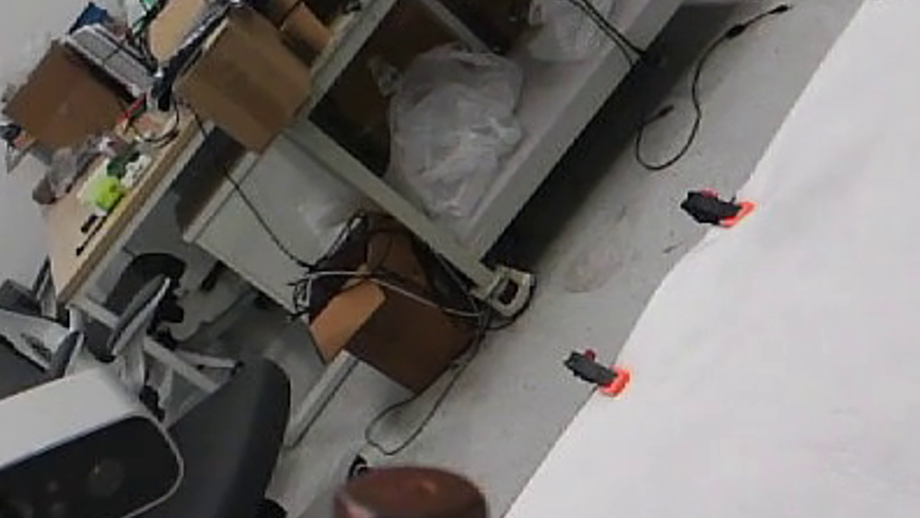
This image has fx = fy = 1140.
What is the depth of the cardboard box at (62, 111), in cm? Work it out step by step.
Real span ≈ 27.5 cm
Opposite edges: (39, 141), (96, 69)
Span in pixels = sqrt((96 - 39)^2 + (141 - 69)^2) = 92 px
Depth = focal length * real span / span in pixels = 1140 * 27.5 / 92 = 340.8 cm
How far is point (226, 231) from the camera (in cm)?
313.3
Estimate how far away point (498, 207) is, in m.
2.832
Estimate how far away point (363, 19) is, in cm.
256.8
